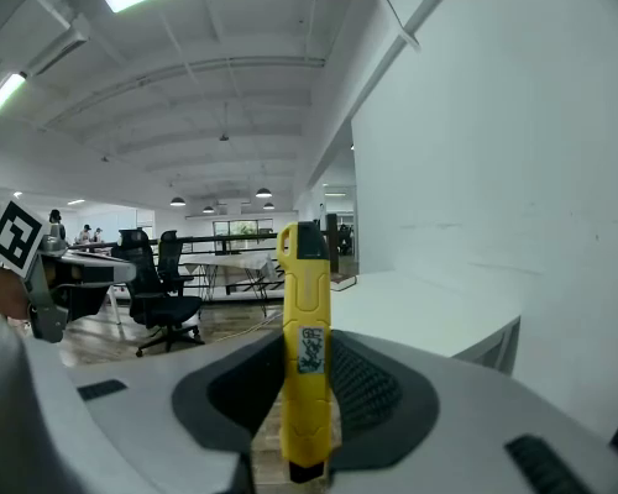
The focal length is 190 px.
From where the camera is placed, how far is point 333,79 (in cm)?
183.4

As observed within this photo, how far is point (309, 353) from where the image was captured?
0.101m

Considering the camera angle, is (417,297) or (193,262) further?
(193,262)

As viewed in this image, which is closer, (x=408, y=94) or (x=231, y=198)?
(x=408, y=94)

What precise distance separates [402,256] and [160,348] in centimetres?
223.4

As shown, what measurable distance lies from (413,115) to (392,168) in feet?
1.174

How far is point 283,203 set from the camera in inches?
239.37

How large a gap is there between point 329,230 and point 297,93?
9.338 feet

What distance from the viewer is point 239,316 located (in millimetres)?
2283

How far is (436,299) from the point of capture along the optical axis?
0.654 meters

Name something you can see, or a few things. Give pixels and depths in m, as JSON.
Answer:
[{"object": "upright yellow knife", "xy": [305, 330], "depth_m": 0.104}]

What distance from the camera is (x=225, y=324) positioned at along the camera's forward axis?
2.069m

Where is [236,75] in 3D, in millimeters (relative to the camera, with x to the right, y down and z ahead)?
(-1243, -2934, 2386)

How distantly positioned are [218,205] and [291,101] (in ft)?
13.583

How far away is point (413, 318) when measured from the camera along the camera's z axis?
548 millimetres

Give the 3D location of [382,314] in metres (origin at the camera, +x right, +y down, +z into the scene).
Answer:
(0.252, 0.233, 0.603)

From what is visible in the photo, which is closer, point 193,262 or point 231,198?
point 193,262

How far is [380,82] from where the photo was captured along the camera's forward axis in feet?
3.431
